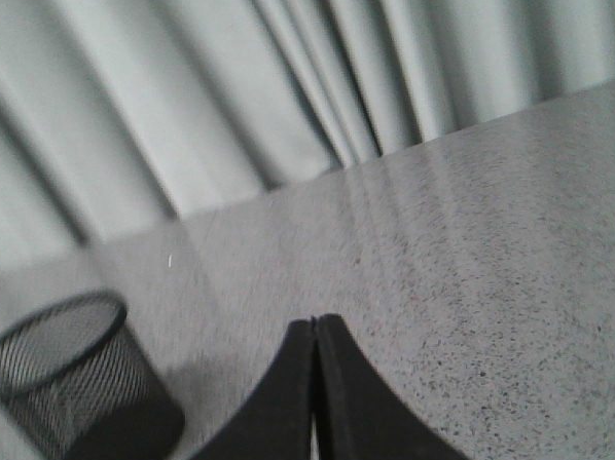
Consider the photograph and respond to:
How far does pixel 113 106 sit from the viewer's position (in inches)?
26.64

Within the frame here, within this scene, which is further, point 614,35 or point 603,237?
point 614,35

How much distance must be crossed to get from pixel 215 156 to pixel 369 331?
0.400 m

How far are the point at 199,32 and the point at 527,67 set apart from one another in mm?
427

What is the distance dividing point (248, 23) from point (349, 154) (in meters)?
0.216

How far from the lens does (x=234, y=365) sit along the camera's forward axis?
0.380 metres

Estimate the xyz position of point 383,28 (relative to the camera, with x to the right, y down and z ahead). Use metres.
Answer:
(0.096, -0.256, 0.633)

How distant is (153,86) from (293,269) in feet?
1.060

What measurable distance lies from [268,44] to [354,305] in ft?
1.329

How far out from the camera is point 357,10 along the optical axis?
0.620 m

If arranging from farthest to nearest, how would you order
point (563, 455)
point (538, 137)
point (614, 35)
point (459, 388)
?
1. point (614, 35)
2. point (538, 137)
3. point (459, 388)
4. point (563, 455)

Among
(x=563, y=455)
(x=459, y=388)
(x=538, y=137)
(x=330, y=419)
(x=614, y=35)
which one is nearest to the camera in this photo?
(x=330, y=419)

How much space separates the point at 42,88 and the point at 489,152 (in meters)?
0.558

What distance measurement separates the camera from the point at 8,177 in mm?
693

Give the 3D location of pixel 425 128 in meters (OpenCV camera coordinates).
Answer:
(0.161, -0.138, 0.681)

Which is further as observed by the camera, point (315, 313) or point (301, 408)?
point (315, 313)

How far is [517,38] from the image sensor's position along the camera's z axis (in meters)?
0.630

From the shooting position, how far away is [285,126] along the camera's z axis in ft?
2.317

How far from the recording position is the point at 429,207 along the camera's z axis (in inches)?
19.73

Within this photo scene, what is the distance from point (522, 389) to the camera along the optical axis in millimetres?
277

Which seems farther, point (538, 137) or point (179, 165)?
point (179, 165)

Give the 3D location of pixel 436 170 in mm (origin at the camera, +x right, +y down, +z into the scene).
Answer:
(149, -68, 577)

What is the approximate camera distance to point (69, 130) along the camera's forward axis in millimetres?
672
